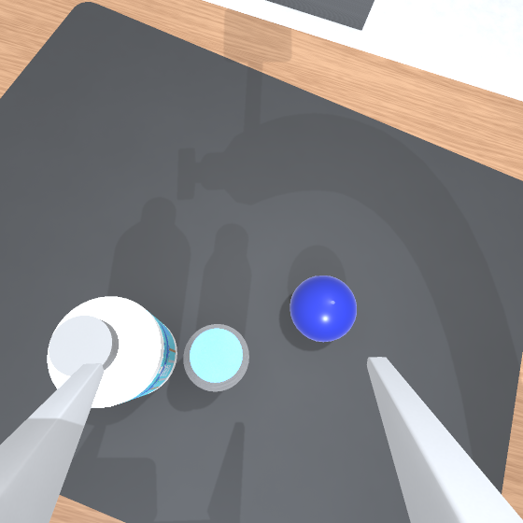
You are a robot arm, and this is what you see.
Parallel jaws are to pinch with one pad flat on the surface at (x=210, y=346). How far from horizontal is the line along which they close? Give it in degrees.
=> 90 deg
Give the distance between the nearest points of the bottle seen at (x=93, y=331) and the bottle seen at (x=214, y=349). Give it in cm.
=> 1.3cm
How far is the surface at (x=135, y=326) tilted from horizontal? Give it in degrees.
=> 53 deg
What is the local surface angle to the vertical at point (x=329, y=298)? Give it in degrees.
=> 81 deg
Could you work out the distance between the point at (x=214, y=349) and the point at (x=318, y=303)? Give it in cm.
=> 10.7cm
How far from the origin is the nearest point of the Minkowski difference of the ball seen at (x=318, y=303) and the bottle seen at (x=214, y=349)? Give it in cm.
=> 4.9cm
